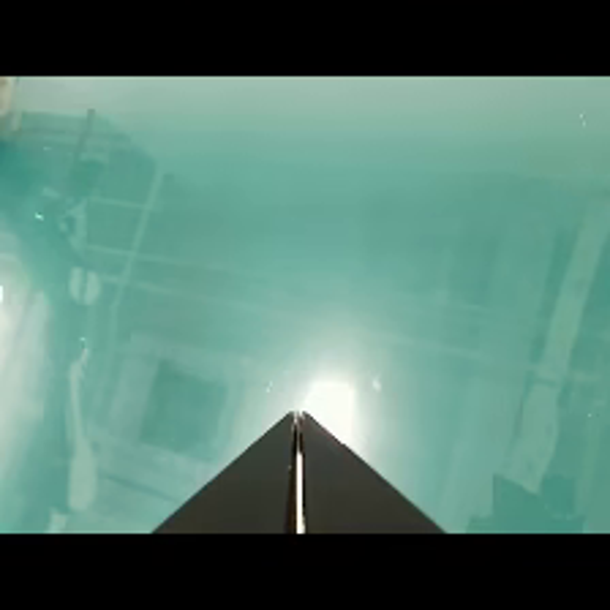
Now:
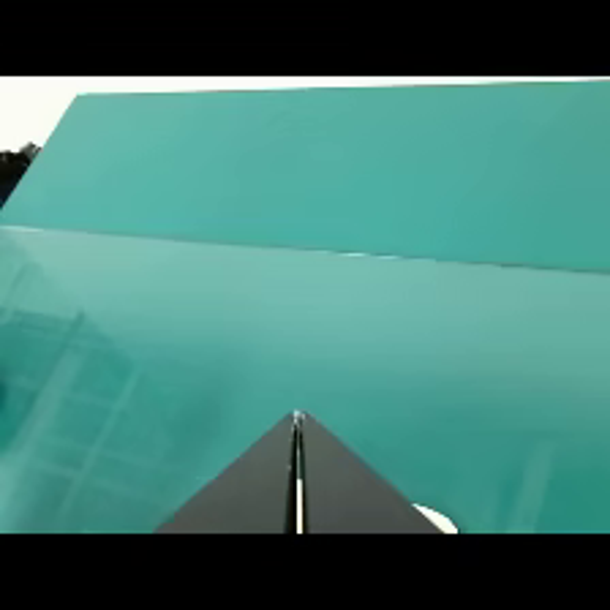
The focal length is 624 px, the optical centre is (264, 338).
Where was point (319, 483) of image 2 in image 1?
on the gripper
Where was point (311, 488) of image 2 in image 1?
on the gripper
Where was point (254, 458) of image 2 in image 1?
on the gripper
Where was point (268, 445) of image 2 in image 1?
on the gripper
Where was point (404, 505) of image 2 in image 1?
on the gripper
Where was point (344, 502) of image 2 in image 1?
on the gripper
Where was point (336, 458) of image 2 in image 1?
on the gripper
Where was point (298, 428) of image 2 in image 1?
on the gripper
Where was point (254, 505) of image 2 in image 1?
on the gripper
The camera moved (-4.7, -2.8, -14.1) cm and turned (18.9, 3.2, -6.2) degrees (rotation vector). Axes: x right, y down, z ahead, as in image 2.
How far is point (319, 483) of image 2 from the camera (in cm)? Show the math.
Match in image 1: it moves with the camera, so can't triangulate
Depth by eye ≈ 12.6 cm
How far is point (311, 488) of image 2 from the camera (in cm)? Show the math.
Match in image 1: it moves with the camera, so can't triangulate
Depth by eye ≈ 12.7 cm
